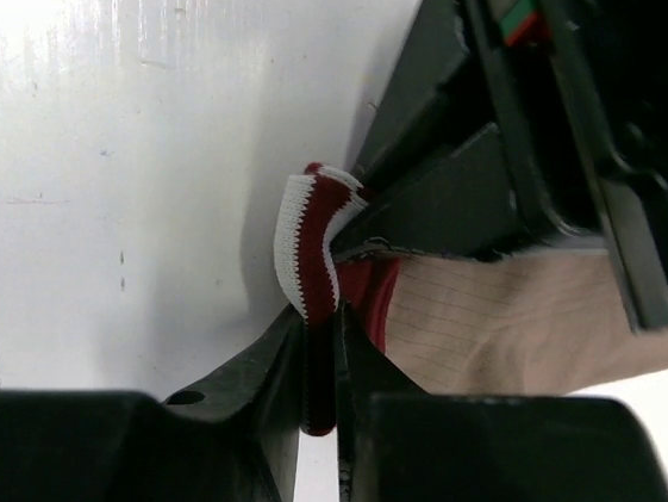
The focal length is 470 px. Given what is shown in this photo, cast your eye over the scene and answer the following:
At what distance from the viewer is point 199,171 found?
13.5cm

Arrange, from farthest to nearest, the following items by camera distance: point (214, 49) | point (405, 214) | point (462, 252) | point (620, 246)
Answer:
point (214, 49)
point (405, 214)
point (462, 252)
point (620, 246)

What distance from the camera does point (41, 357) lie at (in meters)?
0.13

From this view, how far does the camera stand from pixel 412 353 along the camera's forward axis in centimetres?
17.9

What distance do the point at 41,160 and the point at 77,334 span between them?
0.05 metres

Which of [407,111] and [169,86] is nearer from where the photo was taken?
[407,111]

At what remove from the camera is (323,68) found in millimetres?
140

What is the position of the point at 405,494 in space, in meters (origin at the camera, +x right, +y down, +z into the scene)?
(0.005, 0.016, 0.030)

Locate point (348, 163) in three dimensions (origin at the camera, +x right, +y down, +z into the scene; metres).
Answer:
(0.005, -0.028, 0.151)

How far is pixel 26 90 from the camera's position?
0.11 metres

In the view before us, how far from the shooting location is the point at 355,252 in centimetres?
13.6

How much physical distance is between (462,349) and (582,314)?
0.230ft

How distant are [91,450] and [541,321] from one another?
8.12 inches

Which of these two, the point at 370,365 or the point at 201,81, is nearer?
the point at 370,365

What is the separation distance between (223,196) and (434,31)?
75 millimetres

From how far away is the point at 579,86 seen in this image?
0.06 meters

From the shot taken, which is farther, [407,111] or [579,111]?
[407,111]

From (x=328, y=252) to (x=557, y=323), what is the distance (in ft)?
0.43

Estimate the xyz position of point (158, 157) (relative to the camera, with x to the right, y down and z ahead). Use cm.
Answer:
(-4.8, -2.6, 12.9)

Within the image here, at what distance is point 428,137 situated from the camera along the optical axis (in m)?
0.11

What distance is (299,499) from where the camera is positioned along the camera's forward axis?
0.18 meters

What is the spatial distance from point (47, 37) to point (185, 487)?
11.4cm

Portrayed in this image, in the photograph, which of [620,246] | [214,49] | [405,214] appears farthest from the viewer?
[214,49]
